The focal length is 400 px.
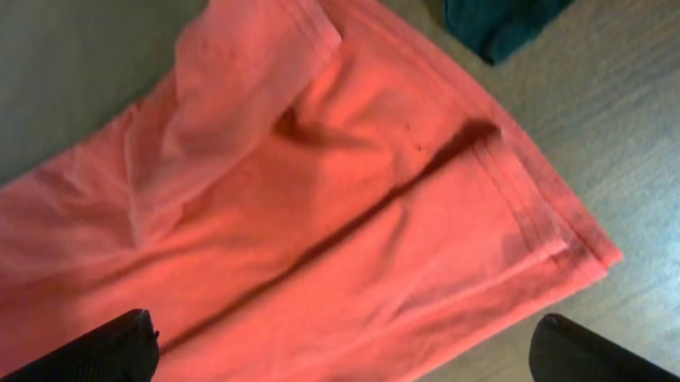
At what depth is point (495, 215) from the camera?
0.20 m

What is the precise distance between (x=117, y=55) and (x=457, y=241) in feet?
0.79

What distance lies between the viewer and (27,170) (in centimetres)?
29.6

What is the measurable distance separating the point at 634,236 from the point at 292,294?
18.6 centimetres

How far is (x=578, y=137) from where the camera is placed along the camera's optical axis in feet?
0.63

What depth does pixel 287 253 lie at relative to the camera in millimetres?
245

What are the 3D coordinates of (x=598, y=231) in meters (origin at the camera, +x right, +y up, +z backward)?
(0.125, -0.020, -0.193)

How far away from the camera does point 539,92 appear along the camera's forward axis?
19.5 cm

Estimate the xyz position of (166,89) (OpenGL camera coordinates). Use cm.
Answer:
(-10.0, 5.9, -23.3)

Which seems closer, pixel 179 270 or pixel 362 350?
pixel 362 350

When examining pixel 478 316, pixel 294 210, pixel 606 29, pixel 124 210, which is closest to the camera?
pixel 606 29

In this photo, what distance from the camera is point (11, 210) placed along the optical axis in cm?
29.3

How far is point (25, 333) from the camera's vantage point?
0.32 meters

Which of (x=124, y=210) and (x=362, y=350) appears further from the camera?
(x=124, y=210)

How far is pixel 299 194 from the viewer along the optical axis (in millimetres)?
237

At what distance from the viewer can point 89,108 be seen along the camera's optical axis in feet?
0.89

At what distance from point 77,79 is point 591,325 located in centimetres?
34.6

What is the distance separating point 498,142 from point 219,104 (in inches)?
5.80

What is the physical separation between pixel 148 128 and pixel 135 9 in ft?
0.26

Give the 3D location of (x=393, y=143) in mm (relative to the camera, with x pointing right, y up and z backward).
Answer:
(29, 26, -217)

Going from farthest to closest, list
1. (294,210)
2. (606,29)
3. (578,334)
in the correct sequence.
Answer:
(294,210) → (606,29) → (578,334)

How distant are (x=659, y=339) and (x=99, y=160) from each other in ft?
1.09

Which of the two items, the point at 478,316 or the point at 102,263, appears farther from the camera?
the point at 102,263
